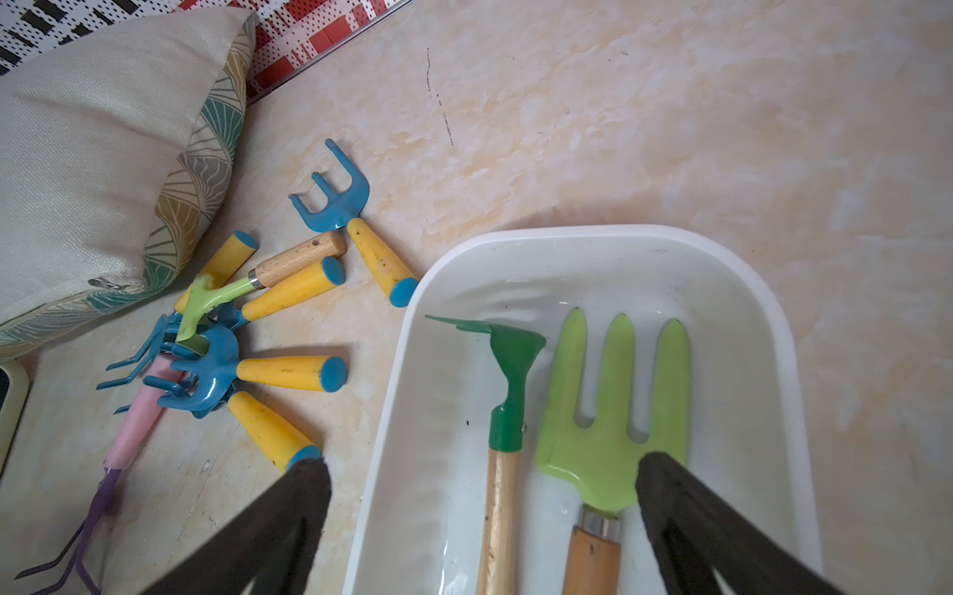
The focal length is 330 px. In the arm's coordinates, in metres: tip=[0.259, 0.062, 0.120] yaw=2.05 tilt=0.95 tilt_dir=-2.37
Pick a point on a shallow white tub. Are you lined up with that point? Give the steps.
Shallow white tub: pixel (413, 360)
Where the gripper would land if lowered vertically: (550, 473)
Offset right in the image: about -0.062 m
Offset up in the image: about 0.052 m
Image right, in the arm's axes = (cos(yaw), sin(yaw)) = (cos(2.05), sin(2.05)) = (-0.461, 0.887)
Image up, in the arm's axes = (-sin(yaw), cos(yaw)) = (-0.887, -0.461)
Move = offset right * image right + offset up * image up = -0.062 * (-0.461, 0.887) + 0.052 * (-0.887, -0.461) = (-0.018, -0.079) m
Goal = tip + move = (0.259, 0.062) + (-0.018, -0.079) = (0.241, -0.017) m
Length of the move = sqrt((-0.018)^2 + (-0.079)^2) = 0.081 m
Lined up (within 0.02 m)? 0.081 >= 0.02, so no
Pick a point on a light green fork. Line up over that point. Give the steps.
Light green fork: pixel (614, 422)
Where the gripper would land if lowered vertically: (550, 473)
Offset right in the image: about 0.036 m
Offset up in the image: about 0.023 m
Image right, in the arm's axes = (cos(yaw), sin(yaw)) = (cos(2.05), sin(2.05)) = (-0.461, 0.887)
Image up, in the arm's axes = (-sin(yaw), cos(yaw)) = (-0.887, -0.461)
Move = offset right * image right + offset up * image up = 0.036 * (-0.461, 0.887) + 0.023 * (-0.887, -0.461) = (-0.037, 0.021) m
Goal = tip + move = (0.259, 0.062) + (-0.037, 0.021) = (0.222, 0.083) m
Length of the move = sqrt((-0.037)^2 + 0.021^2) = 0.043 m
Lined up already (within 0.02 m)? 0.043 >= 0.02, so no
